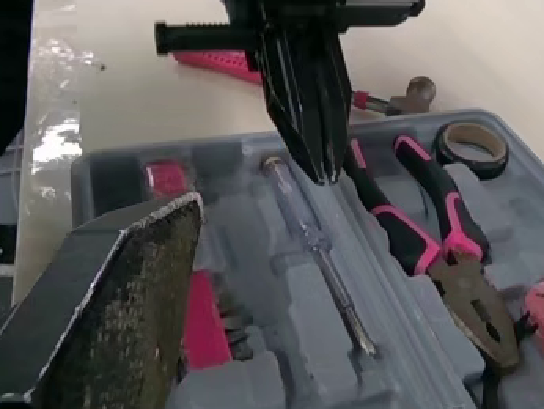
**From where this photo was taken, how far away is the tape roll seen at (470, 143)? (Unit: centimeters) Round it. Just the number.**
35

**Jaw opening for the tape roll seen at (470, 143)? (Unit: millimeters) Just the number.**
41

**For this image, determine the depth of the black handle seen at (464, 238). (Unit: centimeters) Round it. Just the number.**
29

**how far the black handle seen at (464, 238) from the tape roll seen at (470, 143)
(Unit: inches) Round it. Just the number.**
3

